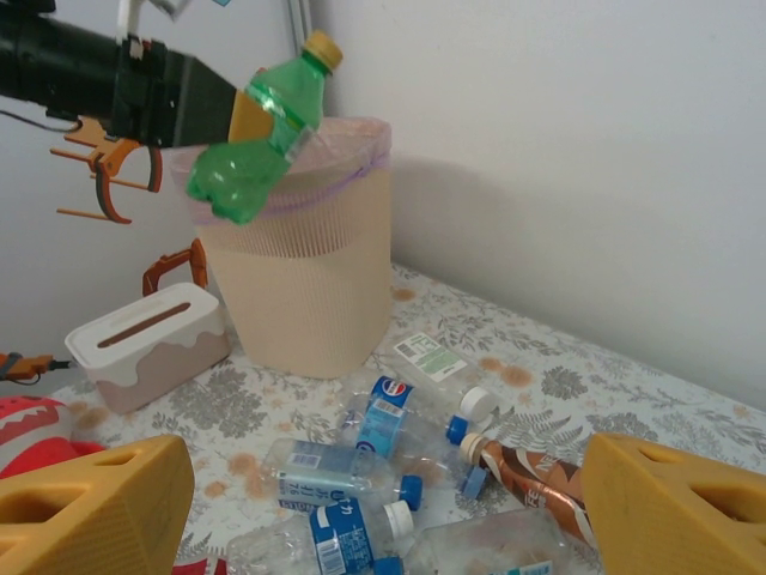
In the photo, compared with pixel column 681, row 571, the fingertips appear higher.
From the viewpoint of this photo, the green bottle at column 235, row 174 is 36.2 centimeters away.
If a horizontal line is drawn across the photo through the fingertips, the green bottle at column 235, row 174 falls above it.
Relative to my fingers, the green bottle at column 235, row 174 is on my left.
